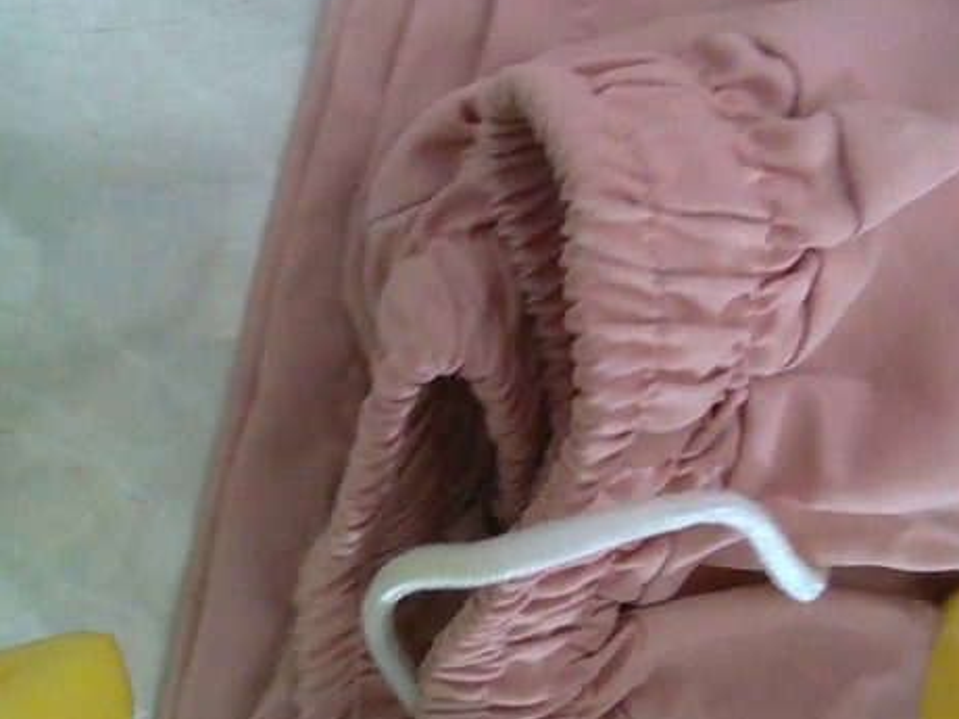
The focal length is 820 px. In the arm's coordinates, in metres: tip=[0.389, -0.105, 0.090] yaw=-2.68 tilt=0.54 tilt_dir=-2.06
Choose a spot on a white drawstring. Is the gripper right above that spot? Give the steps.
White drawstring: pixel (538, 549)
Going straight down, the gripper lands at: (455, 606)
Gap right in the picture ≈ 0.009 m
Gap up in the picture ≈ 0.010 m
Picture right, in the arm's axes = (cos(yaw), sin(yaw)) = (cos(-2.68), sin(-2.68)) = (-0.895, -0.445)
Picture up, in the arm's axes = (-sin(yaw), cos(yaw)) = (0.445, -0.895)
Move = gap right * picture right + gap up * picture up = 0.009 * (-0.895, -0.445) + 0.010 * (0.445, -0.895) = (-0.004, -0.013) m
Target = tip + move = (0.389, -0.105) + (-0.004, -0.013) = (0.385, -0.118) m
Distance to move = sqrt((-0.004)^2 + (-0.013)^2) = 0.014 m
Lined up (within 0.02 m)? 0.014 < 0.02, so yes
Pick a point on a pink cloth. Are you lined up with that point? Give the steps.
Pink cloth: pixel (834, 251)
Going straight down, the gripper lands at: (455, 606)
Gap right in the picture ≈ 0.067 m
Gap up in the picture ≈ 0.048 m
Picture right, in the arm's axes = (cos(yaw), sin(yaw)) = (cos(-2.68), sin(-2.68)) = (-0.895, -0.445)
Picture up, in the arm's axes = (-sin(yaw), cos(yaw)) = (0.445, -0.895)
Move = gap right * picture right + gap up * picture up = 0.067 * (-0.895, -0.445) + 0.048 * (0.445, -0.895) = (-0.039, -0.073) m
Target = tip + move = (0.389, -0.105) + (-0.039, -0.073) = (0.350, -0.178) m
Distance to move = sqrt((-0.039)^2 + (-0.073)^2) = 0.083 m
Lined up (within 0.02 m)? 0.083 >= 0.02, so no
